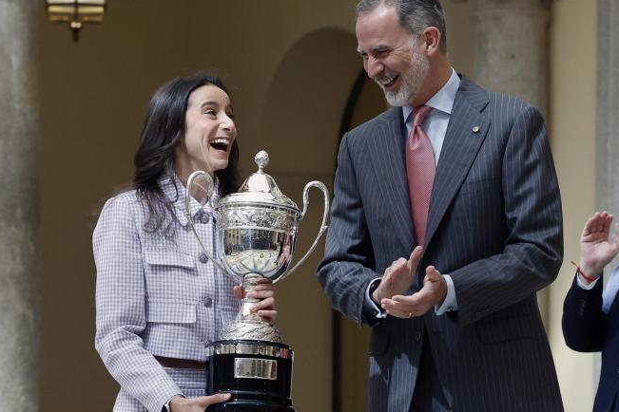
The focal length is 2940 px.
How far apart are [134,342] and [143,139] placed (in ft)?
2.46

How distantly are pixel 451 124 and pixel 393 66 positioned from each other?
8.3 inches

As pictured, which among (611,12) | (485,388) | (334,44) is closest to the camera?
(485,388)

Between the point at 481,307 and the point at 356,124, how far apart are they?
50.0ft

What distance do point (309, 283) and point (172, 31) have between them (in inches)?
113

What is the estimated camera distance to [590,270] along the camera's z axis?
30.2 ft

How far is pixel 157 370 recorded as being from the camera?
24.4ft

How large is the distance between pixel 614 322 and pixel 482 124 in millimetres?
2194

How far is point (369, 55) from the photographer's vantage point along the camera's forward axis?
755 cm

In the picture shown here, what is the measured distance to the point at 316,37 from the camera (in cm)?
2128

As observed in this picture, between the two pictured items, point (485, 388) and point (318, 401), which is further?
point (318, 401)

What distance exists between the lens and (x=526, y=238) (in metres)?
7.27

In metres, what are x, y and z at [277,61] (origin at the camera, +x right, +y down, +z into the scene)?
(-0.24, -1.08, 21.85)

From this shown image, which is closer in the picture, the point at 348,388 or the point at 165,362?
the point at 165,362

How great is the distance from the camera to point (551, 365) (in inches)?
295

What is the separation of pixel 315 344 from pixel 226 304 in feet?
48.6

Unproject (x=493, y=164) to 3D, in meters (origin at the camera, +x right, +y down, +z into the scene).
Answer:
(0.47, -0.10, 7.41)

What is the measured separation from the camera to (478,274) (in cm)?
714

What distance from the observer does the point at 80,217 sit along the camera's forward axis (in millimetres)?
23488

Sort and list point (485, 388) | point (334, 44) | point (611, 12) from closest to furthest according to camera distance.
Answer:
1. point (485, 388)
2. point (611, 12)
3. point (334, 44)

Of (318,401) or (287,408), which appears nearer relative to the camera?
(287,408)

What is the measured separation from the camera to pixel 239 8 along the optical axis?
22.9 m

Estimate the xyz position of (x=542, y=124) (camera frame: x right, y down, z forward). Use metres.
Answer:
(0.60, -0.21, 7.54)
